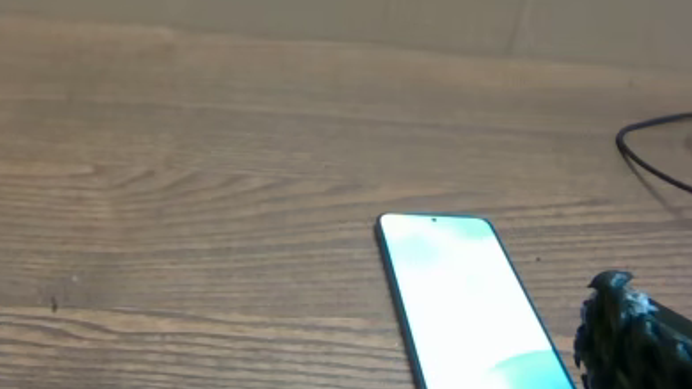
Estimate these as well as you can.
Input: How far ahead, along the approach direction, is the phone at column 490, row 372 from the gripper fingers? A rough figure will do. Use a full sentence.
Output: Depth-wise, along the approach, the phone at column 490, row 372 lies in front of the fingers by 0.12 metres.
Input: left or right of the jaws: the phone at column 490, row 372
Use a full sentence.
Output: The lateral correction needed for the phone at column 490, row 372 is to the right.
